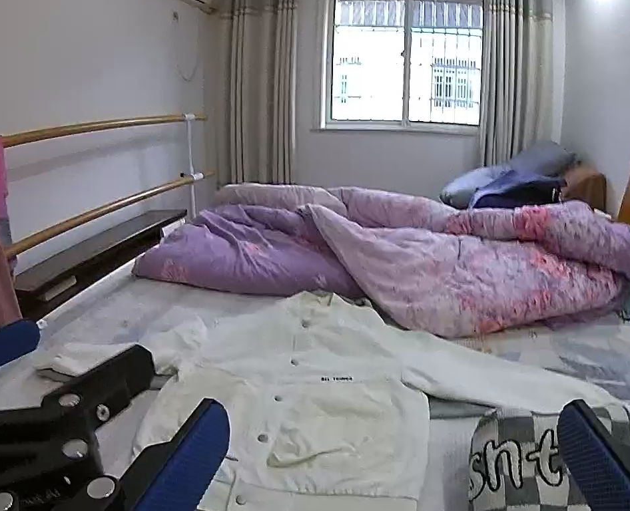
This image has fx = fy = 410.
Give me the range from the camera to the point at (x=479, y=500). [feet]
The camera is separated from the point at (x=479, y=500) by 1.4 feet.
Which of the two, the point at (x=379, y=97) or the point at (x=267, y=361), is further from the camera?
Between the point at (x=379, y=97) and the point at (x=267, y=361), the greater distance from the camera belongs to the point at (x=379, y=97).
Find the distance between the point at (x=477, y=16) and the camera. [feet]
Measured from the camera, the point at (x=477, y=16) is 9.7 feet away.
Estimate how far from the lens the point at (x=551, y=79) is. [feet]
From where the picture was taken, the point at (x=551, y=79) is about 9.2 feet away.
